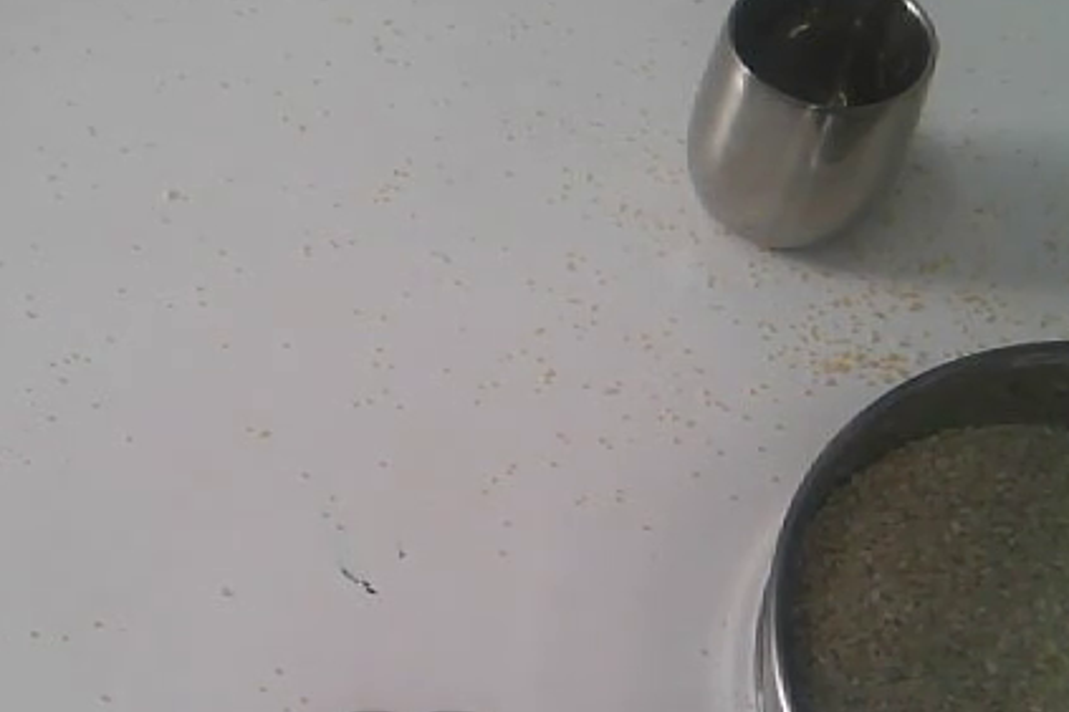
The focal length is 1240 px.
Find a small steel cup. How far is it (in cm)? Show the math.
Position in the image: (784, 145)
Edge pixels: (706, 70), (908, 143)
Size in pixels = √((908 − 706)² + (143 − 70)²) = 215 px
Physical size ≈ 7.0 cm
Distance = focal length × physical size ÷ size in pixels = 1240 × 7.0 ÷ 215 = 40.4 cm
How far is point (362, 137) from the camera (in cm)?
49.5
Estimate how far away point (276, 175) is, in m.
0.487
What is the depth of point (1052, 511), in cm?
39.4
